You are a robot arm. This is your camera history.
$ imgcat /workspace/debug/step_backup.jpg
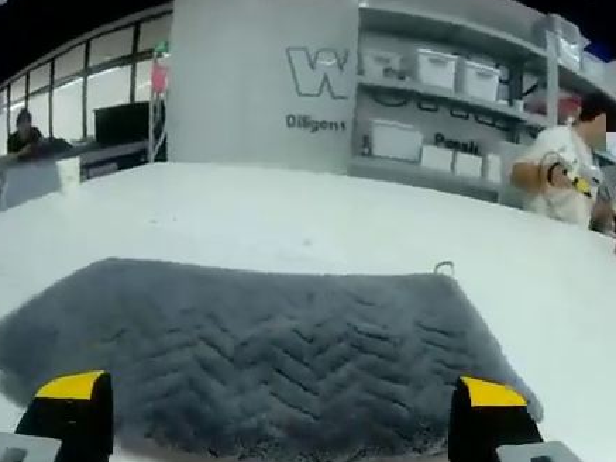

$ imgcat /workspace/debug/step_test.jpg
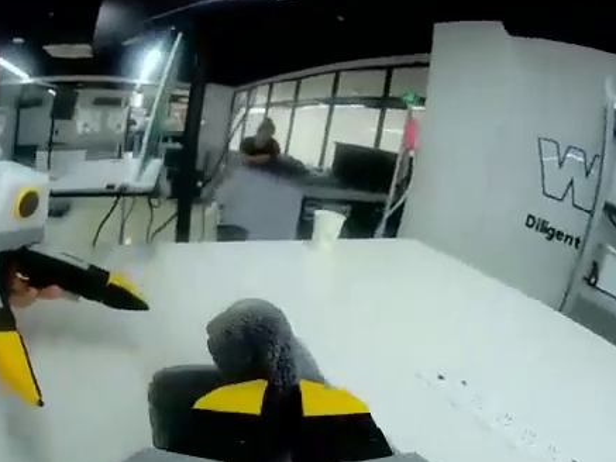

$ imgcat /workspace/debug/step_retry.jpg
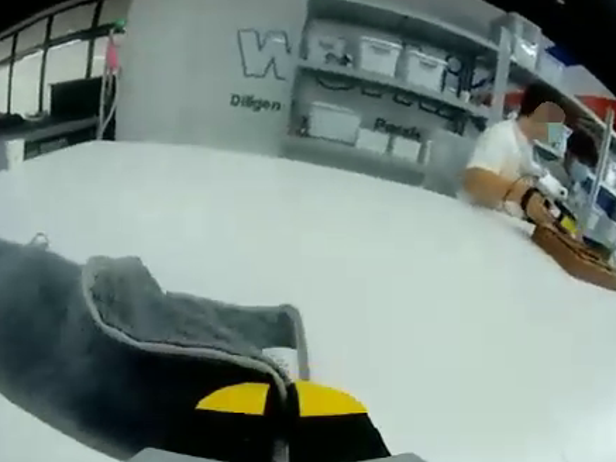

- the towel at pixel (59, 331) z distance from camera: 17 cm
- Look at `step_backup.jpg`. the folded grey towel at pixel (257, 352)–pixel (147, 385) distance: 6 cm
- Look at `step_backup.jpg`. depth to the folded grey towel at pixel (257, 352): 16 cm
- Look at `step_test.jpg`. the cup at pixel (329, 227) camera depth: 67 cm
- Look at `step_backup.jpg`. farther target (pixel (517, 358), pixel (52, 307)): Pixel (517, 358)
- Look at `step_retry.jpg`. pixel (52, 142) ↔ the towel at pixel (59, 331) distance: 254 cm
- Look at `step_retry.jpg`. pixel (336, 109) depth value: 212 cm
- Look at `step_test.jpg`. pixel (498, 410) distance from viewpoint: 25 cm
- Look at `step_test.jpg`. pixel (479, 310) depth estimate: 53 cm
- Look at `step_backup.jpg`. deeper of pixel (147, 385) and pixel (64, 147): Pixel (64, 147)
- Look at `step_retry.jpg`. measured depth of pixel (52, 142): 169 cm
